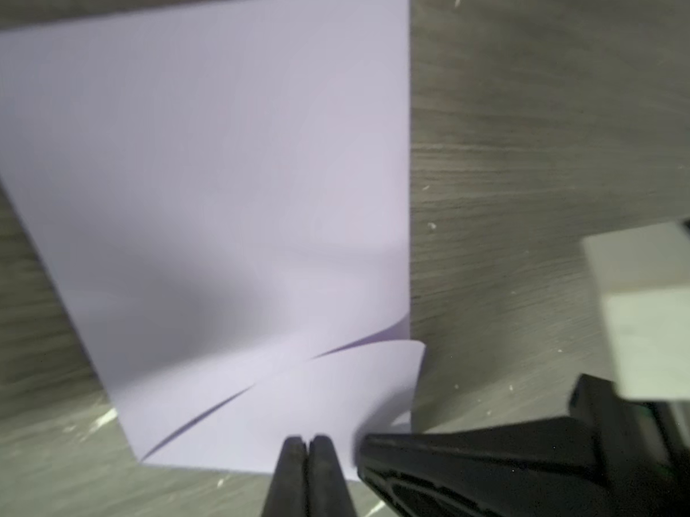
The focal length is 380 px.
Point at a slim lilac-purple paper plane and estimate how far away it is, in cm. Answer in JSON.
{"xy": [193, 138], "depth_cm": 9.4}
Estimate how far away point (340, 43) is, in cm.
10.4
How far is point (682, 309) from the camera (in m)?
0.075
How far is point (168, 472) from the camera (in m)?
0.118
